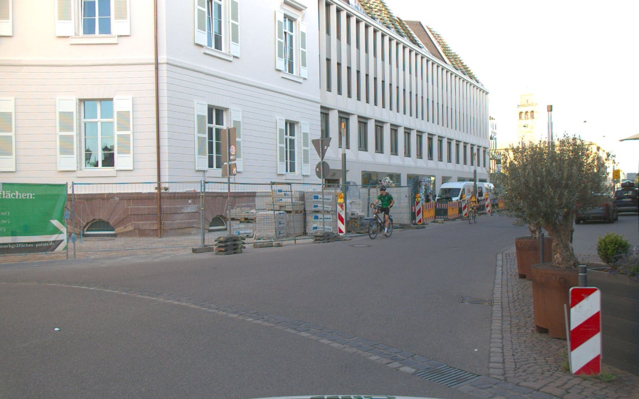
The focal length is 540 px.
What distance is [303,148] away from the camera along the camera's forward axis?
94.9 feet

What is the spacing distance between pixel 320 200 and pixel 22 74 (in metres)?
12.6

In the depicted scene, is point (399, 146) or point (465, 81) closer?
point (399, 146)

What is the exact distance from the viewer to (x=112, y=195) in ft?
69.3

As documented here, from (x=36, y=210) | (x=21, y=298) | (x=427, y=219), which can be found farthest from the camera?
(x=427, y=219)

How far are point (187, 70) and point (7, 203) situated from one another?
9.85 m

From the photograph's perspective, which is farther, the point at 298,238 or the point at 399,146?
the point at 399,146

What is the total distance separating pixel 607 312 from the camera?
482 centimetres

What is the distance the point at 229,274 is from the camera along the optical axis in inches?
421

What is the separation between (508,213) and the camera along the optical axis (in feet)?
21.5

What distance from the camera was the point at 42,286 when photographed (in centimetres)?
946

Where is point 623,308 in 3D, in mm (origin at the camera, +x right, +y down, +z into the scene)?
(2746, 983, 4932)

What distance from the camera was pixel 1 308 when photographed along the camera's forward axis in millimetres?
7429

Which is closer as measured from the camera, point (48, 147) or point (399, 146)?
point (48, 147)

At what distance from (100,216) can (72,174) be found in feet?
6.28

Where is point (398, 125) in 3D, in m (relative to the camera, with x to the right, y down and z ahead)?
(5.73, -5.27, 41.67)

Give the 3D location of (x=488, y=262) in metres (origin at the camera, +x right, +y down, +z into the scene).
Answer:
(3.96, 1.53, 13.01)

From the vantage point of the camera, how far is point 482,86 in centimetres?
6155

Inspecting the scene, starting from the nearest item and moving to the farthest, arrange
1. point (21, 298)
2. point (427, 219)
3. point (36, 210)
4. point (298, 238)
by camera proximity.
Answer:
point (21, 298) < point (36, 210) < point (298, 238) < point (427, 219)

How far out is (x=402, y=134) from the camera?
4195 centimetres

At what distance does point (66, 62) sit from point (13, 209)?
9.01 m

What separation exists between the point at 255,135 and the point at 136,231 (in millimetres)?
7240

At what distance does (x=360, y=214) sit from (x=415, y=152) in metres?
18.9
